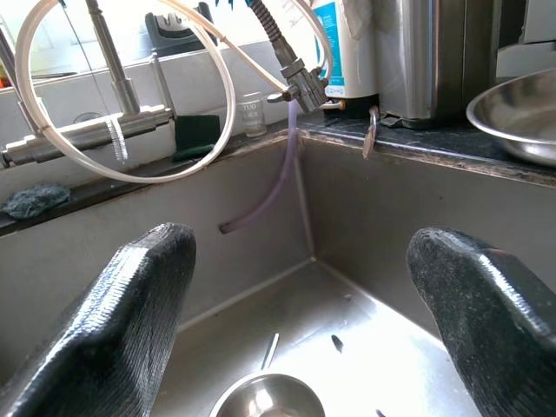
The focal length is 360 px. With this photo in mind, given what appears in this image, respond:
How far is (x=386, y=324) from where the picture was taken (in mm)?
452

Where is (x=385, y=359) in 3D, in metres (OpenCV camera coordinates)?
(0.123, 0.179, 0.408)

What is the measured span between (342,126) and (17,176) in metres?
0.40

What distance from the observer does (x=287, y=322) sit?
19.25 inches

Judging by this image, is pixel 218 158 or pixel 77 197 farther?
pixel 218 158

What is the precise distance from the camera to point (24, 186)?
1.294 feet

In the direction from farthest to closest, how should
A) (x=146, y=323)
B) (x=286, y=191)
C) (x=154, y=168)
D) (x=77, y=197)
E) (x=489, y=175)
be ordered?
(x=286, y=191), (x=154, y=168), (x=77, y=197), (x=489, y=175), (x=146, y=323)

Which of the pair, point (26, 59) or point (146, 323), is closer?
point (146, 323)

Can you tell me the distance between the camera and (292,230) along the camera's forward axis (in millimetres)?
569

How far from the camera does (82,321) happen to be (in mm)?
56

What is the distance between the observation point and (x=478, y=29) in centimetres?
36.1

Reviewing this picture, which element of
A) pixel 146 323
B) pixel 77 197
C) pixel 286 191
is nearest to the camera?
pixel 146 323

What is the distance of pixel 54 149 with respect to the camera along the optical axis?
38.2 centimetres

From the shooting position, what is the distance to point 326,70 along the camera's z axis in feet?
1.33

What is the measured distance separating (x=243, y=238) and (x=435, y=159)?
29.9 centimetres

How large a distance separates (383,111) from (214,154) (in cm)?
22.9

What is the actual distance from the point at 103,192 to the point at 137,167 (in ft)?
0.24

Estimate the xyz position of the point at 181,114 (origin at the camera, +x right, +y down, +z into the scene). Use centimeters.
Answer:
(-13.9, -13.0, 48.0)

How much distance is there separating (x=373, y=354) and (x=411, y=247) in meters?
0.36

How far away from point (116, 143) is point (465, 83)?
39.0cm

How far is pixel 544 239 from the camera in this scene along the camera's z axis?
26.4cm

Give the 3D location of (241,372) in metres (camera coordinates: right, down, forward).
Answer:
(-0.050, 0.205, 0.431)

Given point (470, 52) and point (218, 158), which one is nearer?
point (470, 52)
